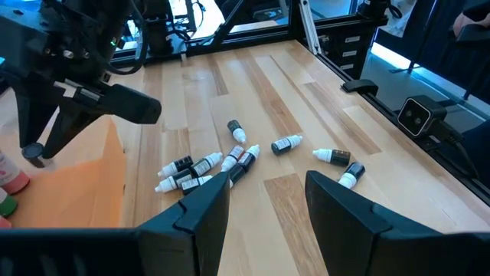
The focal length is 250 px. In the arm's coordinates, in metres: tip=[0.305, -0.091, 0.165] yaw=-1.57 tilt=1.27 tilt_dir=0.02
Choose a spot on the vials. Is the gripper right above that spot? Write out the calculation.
Vials: pixel (204, 165)
Going straight down, the gripper lands: below the picture
Error right in the picture ≈ -0.075 m
Error up in the picture ≈ 0.165 m
Picture right, in the arm's axes = (cos(yaw), sin(yaw)) = (cos(-1.57), sin(-1.57)) = (0.001, -1.000)
Picture up, in the arm's axes = (-sin(yaw), cos(yaw)) = (1.000, 0.001)
Move = error right * picture right + error up * picture up = -0.075 * (0.001, -1.000) + 0.165 * (1.000, 0.001) = (0.165, 0.075) m
Target = tip + move = (0.305, -0.091) + (0.165, 0.075) = (0.470, -0.016) m
Distance to move = sqrt(0.165^2 + 0.075^2) = 0.181 m
Lined up (within 0.02 m)? 0.181 >= 0.02, so no
